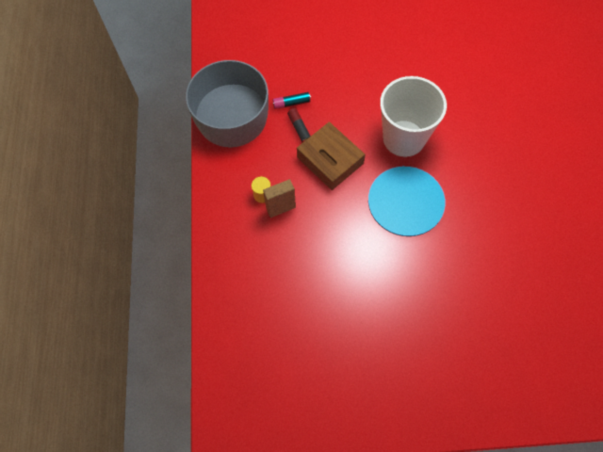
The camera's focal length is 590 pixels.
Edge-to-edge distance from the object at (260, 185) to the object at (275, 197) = 0.8 centimetres
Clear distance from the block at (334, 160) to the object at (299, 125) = 0.4 centimetres
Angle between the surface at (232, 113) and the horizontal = 0 degrees
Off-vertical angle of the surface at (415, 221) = 90 degrees
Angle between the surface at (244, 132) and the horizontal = 87 degrees
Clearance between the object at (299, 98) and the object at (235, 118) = 0.9 centimetres
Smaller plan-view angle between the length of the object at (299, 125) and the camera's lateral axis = 66 degrees
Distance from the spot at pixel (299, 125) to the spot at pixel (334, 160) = 7.5 centimetres
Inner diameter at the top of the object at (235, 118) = 10.2 centimetres
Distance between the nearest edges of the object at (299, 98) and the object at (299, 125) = 0.9 centimetres
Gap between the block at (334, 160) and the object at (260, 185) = 5.8 centimetres
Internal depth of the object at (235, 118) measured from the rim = 4.6 centimetres
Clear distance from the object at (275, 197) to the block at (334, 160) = 4.6 centimetres
